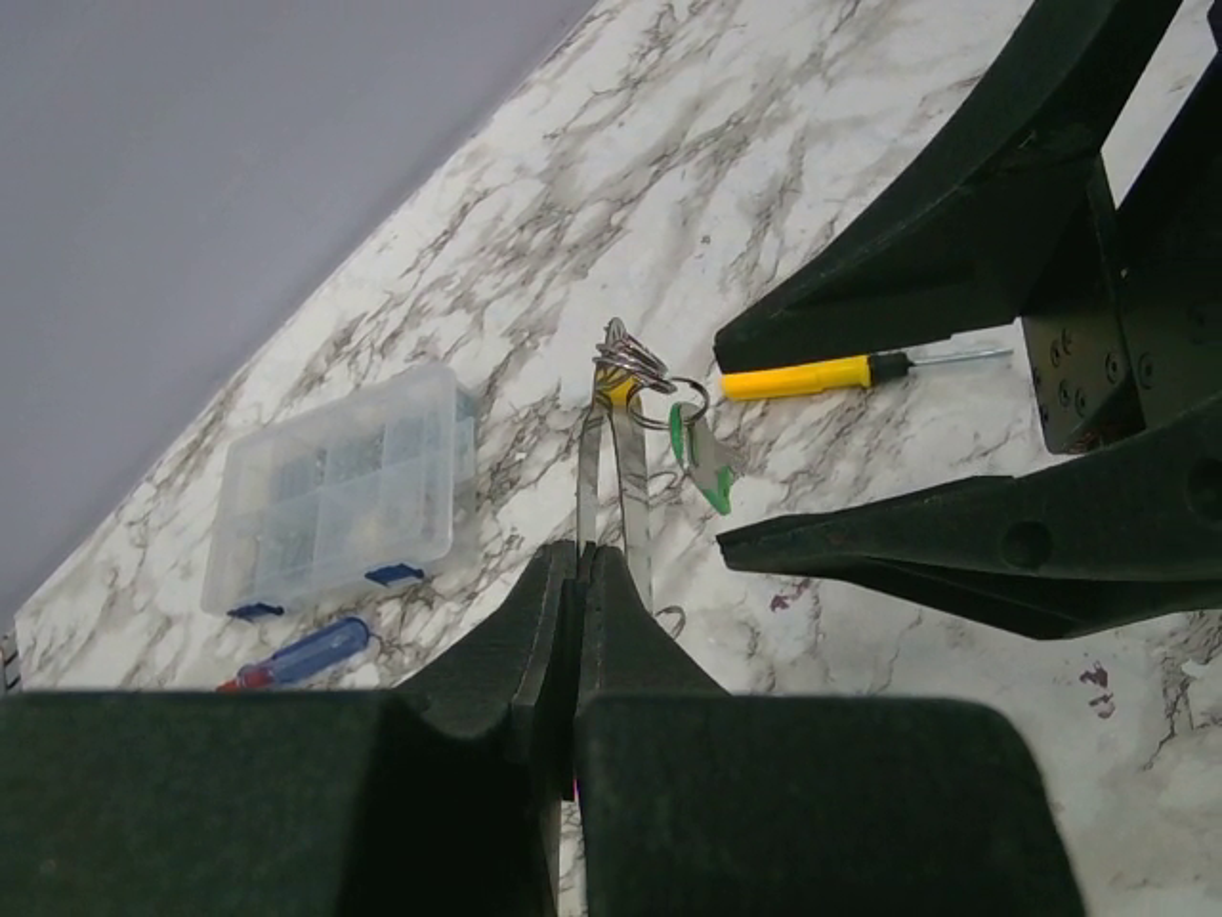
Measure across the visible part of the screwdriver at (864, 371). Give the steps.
Actual size ≈ 14.5 cm
Opposite edges: (725, 390), (1010, 352)
Size in the image = √((1010 - 725)² + (390 - 352)²) = 288 px
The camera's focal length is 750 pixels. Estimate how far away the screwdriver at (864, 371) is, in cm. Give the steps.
Distance = focal length · actual size / size in the image = 750 · 14.5 / 288 = 37.8 cm
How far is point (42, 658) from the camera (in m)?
0.64
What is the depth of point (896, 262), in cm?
16.0
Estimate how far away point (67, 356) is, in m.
0.60
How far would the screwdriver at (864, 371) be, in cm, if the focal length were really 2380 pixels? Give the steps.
Distance = focal length · actual size / size in the image = 2380 · 14.5 / 288 = 119.8 cm
